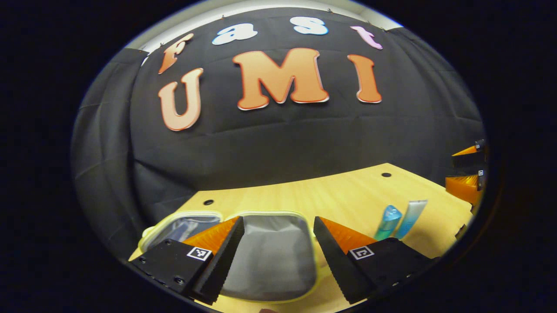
The camera is separated from the open suitcase @ (270, 256) by 0.251 metres.
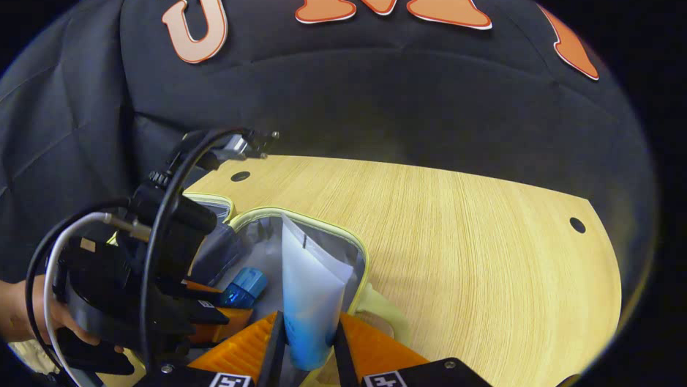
The camera is separated from the tube @ (309, 295) by 0.096 metres.
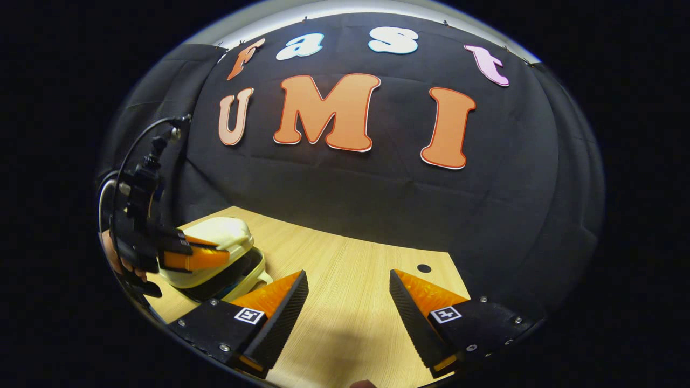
The camera is separated from the point at (385, 211) by 0.596 metres.
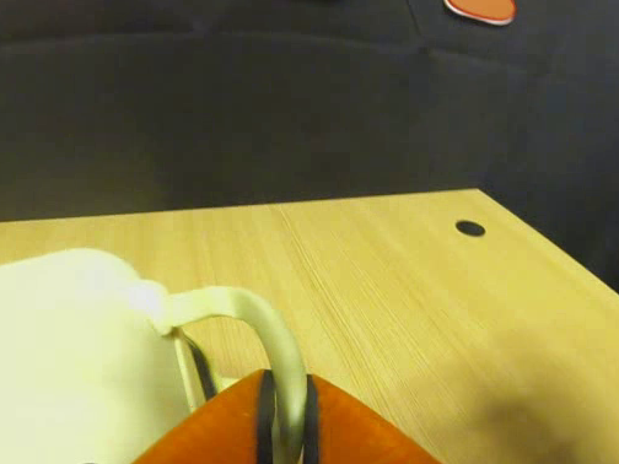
The camera is separated from the point at (511, 113) by 0.577 metres.
